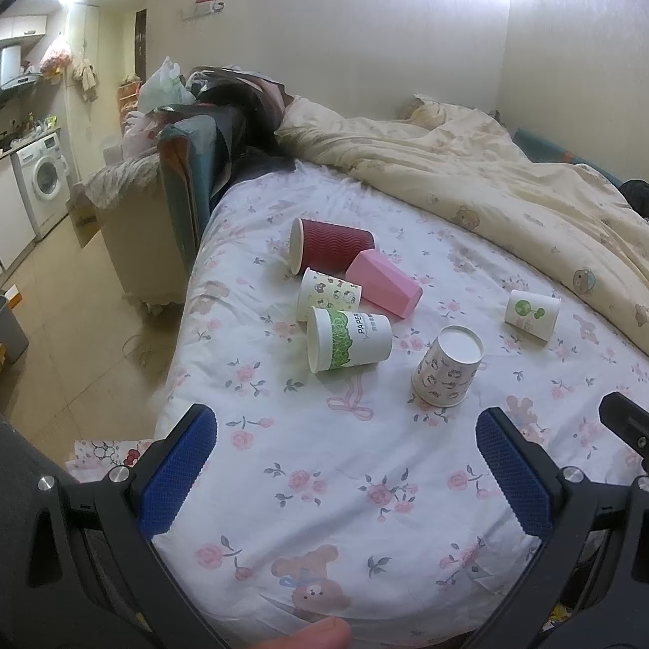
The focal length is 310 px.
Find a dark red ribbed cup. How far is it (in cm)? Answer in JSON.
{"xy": [319, 246], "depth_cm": 42.0}
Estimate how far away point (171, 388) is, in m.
0.285
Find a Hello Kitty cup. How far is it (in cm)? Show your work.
Pixel: (322, 291)
Edges: (299, 294), (357, 307)
Apparent size = √((357 − 299)² + (307 − 294)²) = 59 px
Physical size ≈ 6.8 cm
Distance from the camera = focal length × physical size / apparent size = 310 × 6.8 / 59 = 35.7 cm
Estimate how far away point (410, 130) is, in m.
1.138
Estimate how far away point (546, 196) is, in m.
0.672
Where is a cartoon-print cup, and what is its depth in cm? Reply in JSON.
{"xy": [447, 368], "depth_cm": 28.9}
